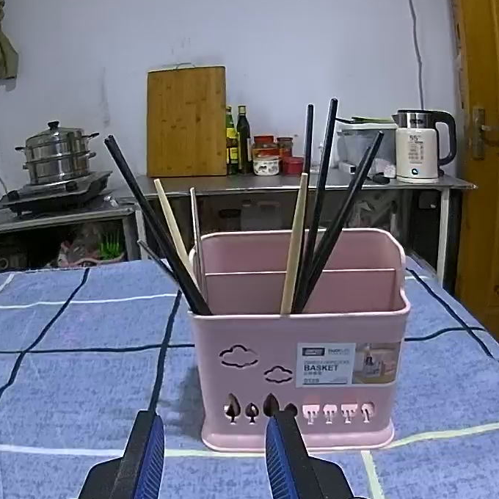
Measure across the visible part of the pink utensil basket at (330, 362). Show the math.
True span ≈ 13.7 cm
Opposite edges: (195, 343), (403, 337)
Span in pixels = √((403 - 195)² + (343 - 337)²) = 208 px
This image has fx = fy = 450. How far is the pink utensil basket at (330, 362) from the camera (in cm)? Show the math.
Distance from the camera = focal length · true span / span in pixels = 450 · 13.7 / 208 = 29.6 cm
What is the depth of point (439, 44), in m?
1.444
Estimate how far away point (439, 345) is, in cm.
41.7
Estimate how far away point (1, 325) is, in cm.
56.4
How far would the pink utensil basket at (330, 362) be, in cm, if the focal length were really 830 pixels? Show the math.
Distance from the camera = focal length · true span / span in pixels = 830 · 13.7 / 208 = 54.7 cm
